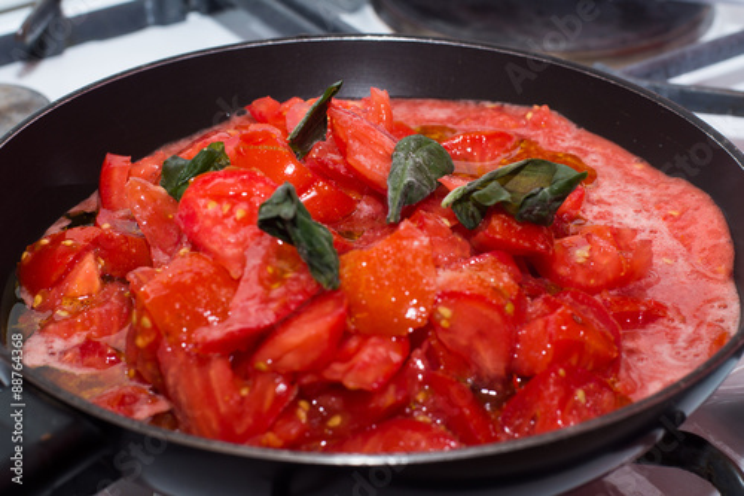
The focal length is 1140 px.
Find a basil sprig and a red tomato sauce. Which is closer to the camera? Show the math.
Basil sprig: at (517, 192), depth ≈ 40.2 cm
Red tomato sauce: at (393, 297), depth ≈ 36.5 cm
Comparison: 36.5 < 40.2
Closer: red tomato sauce
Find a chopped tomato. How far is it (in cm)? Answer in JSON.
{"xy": [222, 395], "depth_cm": 35.1}
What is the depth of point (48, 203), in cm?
46.3
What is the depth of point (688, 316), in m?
0.412
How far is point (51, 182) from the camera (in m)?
0.464
